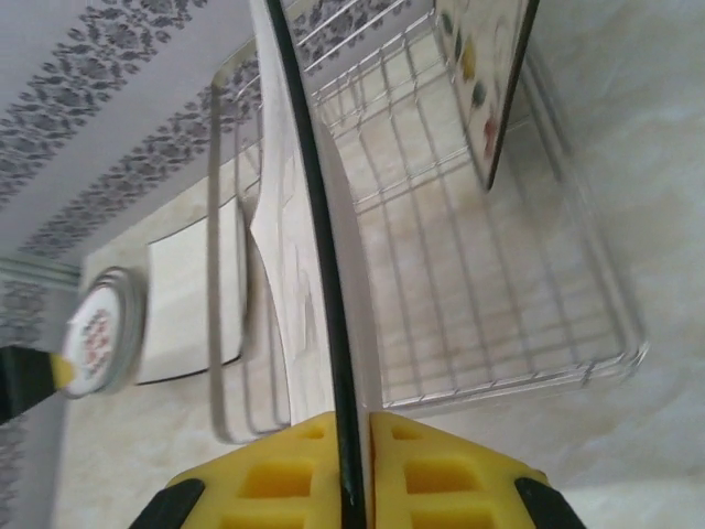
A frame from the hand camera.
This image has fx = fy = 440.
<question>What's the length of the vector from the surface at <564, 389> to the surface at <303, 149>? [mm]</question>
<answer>297 millimetres</answer>
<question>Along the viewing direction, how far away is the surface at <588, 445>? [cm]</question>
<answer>29.0 centimetres</answer>
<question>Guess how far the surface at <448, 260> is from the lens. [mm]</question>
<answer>386 millimetres</answer>
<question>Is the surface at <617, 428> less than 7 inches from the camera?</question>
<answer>nope</answer>
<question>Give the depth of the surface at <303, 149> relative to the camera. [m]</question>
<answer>0.082 metres</answer>
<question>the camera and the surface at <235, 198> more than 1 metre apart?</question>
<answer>nope</answer>
